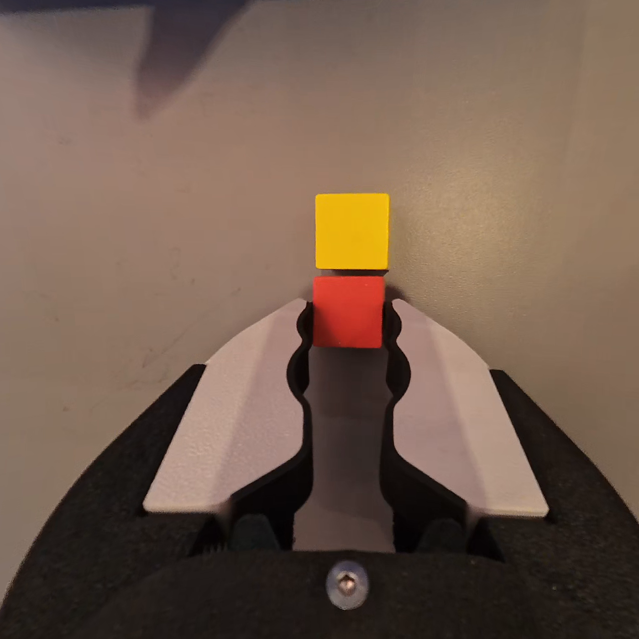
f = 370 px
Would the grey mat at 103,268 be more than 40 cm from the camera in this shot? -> No.
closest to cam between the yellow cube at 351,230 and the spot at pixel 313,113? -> The yellow cube at 351,230.
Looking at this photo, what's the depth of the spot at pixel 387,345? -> 12.4 cm.
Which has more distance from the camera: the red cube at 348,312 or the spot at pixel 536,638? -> The red cube at 348,312.
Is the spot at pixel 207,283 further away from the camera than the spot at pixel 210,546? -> Yes.
